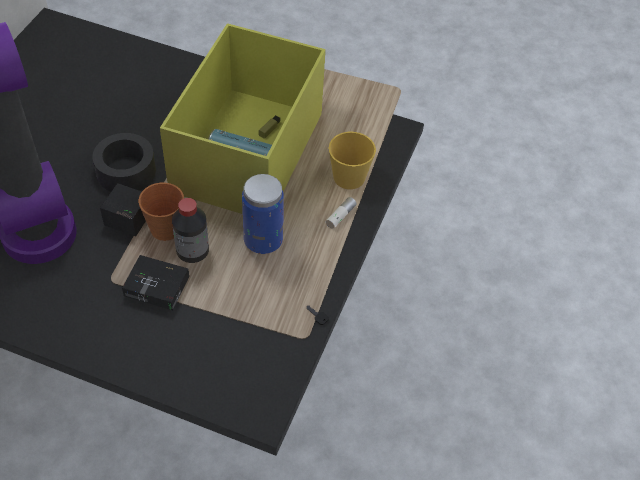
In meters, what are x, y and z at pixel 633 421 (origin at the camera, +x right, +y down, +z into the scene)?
(0.766, 0.444, 2.178)

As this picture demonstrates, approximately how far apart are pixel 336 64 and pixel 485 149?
0.576 meters

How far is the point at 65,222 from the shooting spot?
5.168 feet

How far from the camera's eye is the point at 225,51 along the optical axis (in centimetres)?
173.2

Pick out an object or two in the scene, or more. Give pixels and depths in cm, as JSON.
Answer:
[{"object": "bottle", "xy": [190, 232], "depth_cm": 150.4}]

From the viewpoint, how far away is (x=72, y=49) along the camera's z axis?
1901 millimetres

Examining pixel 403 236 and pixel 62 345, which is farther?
pixel 403 236

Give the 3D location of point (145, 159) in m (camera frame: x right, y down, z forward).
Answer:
(-0.324, -0.150, 1.656)

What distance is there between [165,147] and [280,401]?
49.3 cm

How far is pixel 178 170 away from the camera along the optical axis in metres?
1.609

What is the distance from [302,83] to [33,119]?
540 mm

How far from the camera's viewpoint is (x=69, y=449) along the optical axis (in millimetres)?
2071

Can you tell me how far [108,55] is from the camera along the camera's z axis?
189.4 centimetres

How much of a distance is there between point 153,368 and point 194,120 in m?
0.491

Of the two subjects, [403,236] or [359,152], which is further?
[403,236]

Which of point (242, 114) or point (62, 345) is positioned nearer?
point (62, 345)

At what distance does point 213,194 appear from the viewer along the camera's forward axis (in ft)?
5.345

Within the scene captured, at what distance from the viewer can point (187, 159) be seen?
1576 mm
